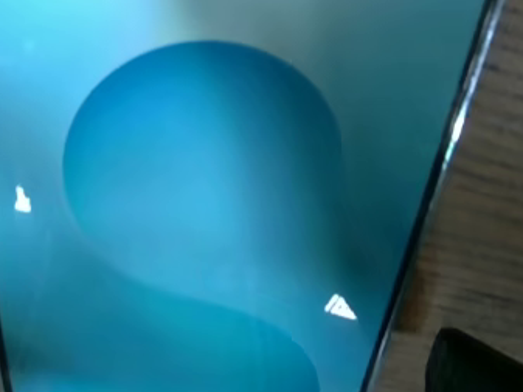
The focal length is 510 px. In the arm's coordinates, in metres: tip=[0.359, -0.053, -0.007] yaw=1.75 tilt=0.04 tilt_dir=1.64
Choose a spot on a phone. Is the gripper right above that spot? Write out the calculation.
Phone: at (211, 48)
Going straight down, the gripper lands at: (188, 352)
Offset right in the picture ≈ 0.002 m
Offset up in the picture ≈ 0.058 m
Picture right, in the arm's axes = (cos(yaw), sin(yaw)) = (cos(1.75), sin(1.75)) = (-0.178, 0.984)
Picture up, in the arm's axes = (-sin(yaw), cos(yaw)) = (-0.984, -0.178)
Move = offset right * picture right + offset up * picture up = 0.002 * (-0.178, 0.984) + 0.058 * (-0.984, -0.178) = (-0.057, -0.008) m
New position = tip + move = (0.359, -0.053) + (-0.057, -0.008) = (0.302, -0.061) m
Distance to move = sqrt((-0.057)^2 + (-0.008)^2) = 0.058 m
Lined up (within 0.02 m)? 0.058 >= 0.02, so no
